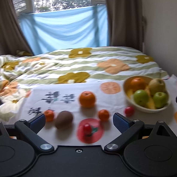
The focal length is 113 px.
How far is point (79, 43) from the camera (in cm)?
161.0
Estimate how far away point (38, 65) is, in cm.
111.5
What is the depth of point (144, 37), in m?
1.261
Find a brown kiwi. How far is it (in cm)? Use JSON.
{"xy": [63, 119], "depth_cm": 30.4}
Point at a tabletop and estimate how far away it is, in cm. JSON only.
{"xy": [65, 105], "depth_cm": 39.3}
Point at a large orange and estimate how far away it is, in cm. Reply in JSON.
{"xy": [86, 98], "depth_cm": 35.3}
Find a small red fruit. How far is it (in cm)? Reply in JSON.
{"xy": [129, 111], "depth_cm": 31.1}
